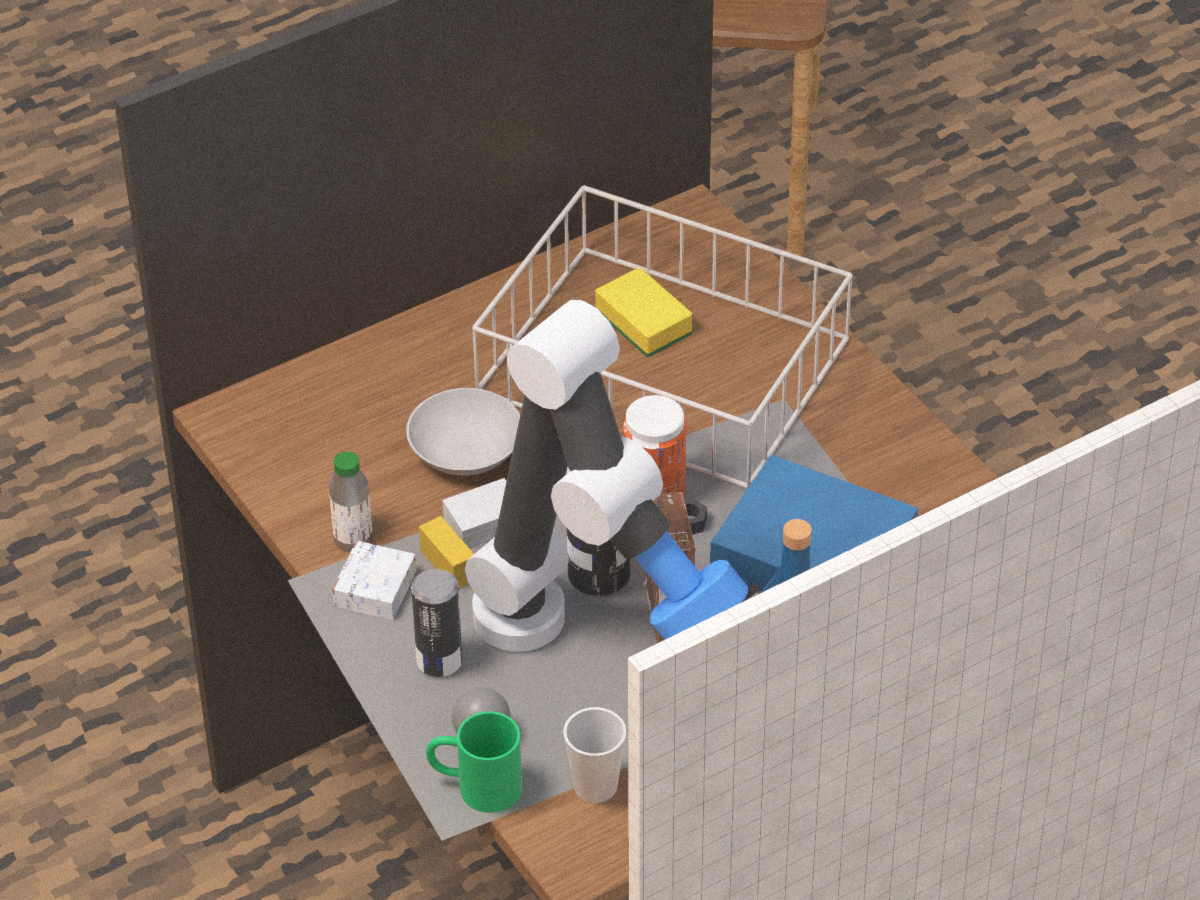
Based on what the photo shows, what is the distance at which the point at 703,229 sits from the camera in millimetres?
4200

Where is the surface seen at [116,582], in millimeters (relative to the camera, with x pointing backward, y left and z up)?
(-4949, 719, -197)

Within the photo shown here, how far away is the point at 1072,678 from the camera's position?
11.597 feet

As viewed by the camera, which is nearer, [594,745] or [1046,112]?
[594,745]

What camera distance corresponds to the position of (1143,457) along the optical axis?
3339 millimetres

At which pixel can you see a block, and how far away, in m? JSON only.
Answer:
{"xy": [445, 548], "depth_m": 3.908}

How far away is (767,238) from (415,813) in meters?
1.310

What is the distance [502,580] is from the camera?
3772 mm

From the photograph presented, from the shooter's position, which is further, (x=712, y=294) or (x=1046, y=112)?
(x=1046, y=112)

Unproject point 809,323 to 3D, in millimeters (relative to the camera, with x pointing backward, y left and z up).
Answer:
(-4226, -266, 161)

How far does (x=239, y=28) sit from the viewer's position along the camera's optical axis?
587.9 centimetres

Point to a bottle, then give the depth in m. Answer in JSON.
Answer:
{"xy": [349, 502], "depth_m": 3.903}

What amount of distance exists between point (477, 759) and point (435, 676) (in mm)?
218

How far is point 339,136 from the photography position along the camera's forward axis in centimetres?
400.3

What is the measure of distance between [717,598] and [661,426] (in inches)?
16.22

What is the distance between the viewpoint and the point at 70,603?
4.920 meters

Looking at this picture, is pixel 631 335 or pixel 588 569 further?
pixel 631 335

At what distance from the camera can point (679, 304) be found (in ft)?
13.809

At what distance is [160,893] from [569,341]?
140.8 centimetres
